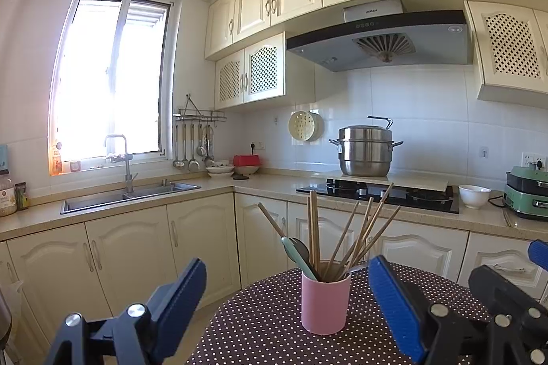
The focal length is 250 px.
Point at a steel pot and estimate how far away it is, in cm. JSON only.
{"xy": [364, 147], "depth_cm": 110.0}
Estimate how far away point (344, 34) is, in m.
0.899
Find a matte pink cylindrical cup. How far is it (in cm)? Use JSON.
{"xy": [325, 302], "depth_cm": 35.2}
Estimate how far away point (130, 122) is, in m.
1.441
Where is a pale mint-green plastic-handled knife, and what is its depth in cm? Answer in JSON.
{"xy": [289, 248], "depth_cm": 36.9}
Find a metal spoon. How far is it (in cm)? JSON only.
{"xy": [195, 165], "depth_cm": 176.9}
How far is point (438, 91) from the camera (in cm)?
108.8
